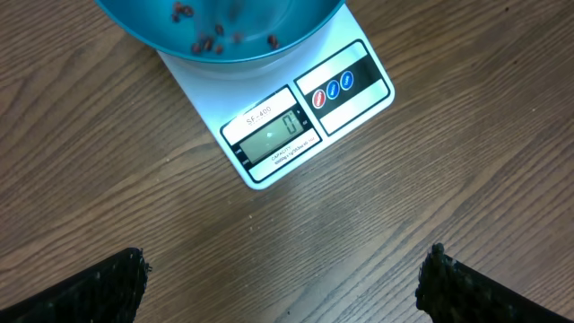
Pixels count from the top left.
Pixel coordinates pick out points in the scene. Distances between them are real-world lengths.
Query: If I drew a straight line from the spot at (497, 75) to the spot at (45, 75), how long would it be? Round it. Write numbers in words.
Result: forty-one centimetres
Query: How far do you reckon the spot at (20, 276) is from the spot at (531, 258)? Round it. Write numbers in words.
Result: forty-seven centimetres
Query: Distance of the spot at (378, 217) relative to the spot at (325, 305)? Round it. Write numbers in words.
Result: nine centimetres
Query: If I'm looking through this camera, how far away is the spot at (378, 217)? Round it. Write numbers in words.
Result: twenty-seven centimetres
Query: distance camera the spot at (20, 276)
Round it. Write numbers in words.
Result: twenty-five centimetres
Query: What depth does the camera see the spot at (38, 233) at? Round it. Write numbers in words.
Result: twenty-five centimetres
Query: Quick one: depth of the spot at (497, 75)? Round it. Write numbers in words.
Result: twenty-eight centimetres
